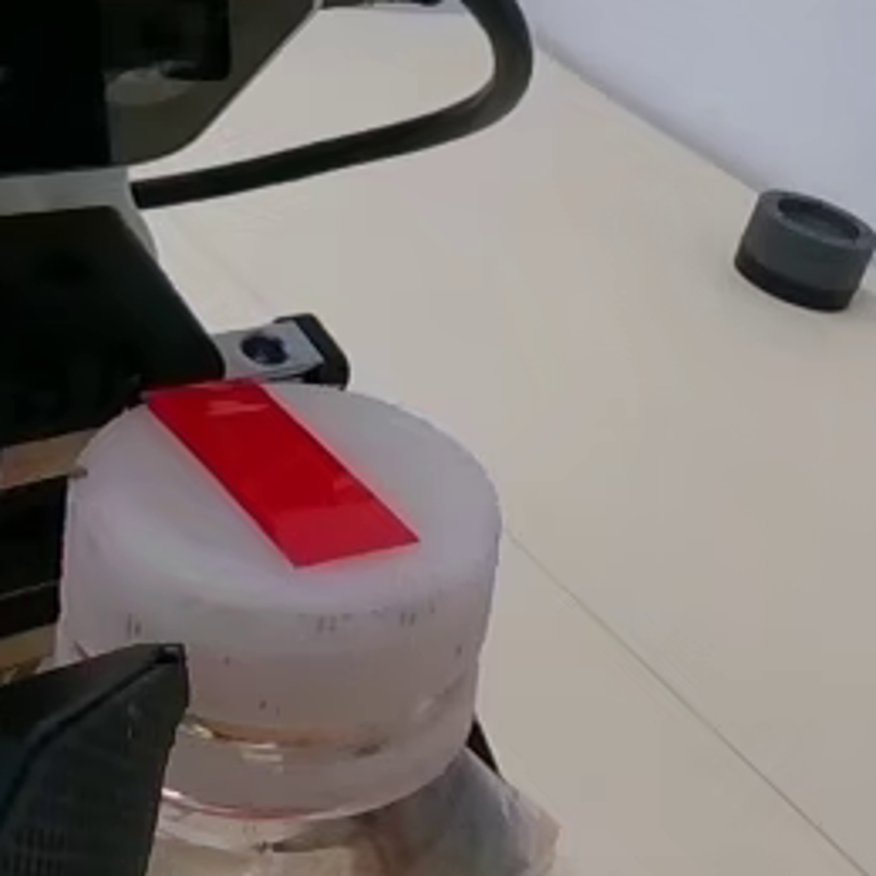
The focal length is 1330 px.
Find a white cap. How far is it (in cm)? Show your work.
Location: (331, 668)
Opposite edges: (66, 569), (483, 628)
Apparent size = √((483 − 66)² + (628 − 569)²) = 421 px
Actual size ≈ 4.0 cm
Distance from the camera = focal length × actual size / apparent size = 1330 × 4.0 / 421 = 12.6 cm
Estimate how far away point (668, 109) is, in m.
0.835
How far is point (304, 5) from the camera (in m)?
0.130
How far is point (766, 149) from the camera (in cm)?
78.7
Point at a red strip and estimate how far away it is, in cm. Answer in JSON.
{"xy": [301, 493], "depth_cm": 12.9}
